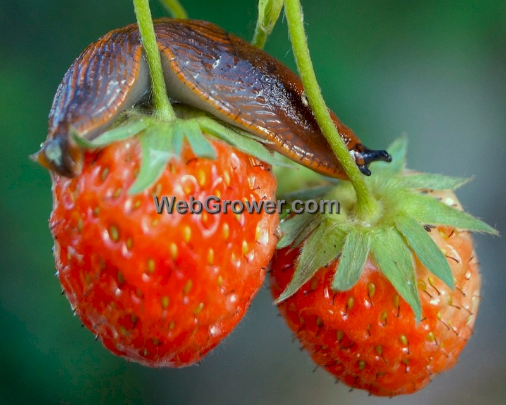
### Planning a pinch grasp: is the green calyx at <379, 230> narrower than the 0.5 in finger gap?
No.

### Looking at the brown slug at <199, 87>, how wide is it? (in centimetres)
1.2 cm.

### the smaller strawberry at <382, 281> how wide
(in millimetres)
32 mm.

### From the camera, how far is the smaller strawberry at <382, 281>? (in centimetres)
13.1 cm.

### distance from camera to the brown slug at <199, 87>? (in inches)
4.7 in.

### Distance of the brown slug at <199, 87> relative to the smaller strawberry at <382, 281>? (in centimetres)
4.0 cm.

